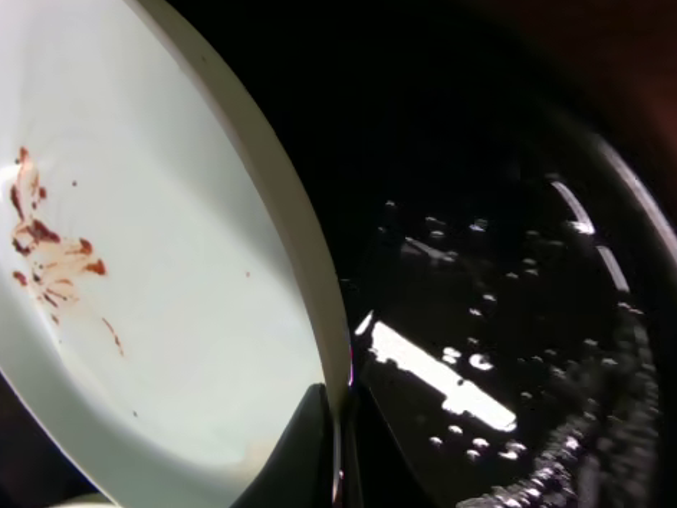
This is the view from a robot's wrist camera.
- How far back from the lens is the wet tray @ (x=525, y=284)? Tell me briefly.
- The camera sees the wet tray @ (x=525, y=284) at a depth of 14.7 centimetres.
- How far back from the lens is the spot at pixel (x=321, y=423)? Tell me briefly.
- The camera sees the spot at pixel (x=321, y=423) at a depth of 7.5 centimetres.
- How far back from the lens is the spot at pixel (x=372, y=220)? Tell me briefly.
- The camera sees the spot at pixel (x=372, y=220) at a depth of 15.2 centimetres.
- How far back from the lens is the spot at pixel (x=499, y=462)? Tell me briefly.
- The camera sees the spot at pixel (x=499, y=462) at a depth of 16.9 centimetres.
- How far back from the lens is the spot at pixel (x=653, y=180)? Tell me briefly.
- The camera sees the spot at pixel (x=653, y=180) at a depth of 13.1 centimetres.
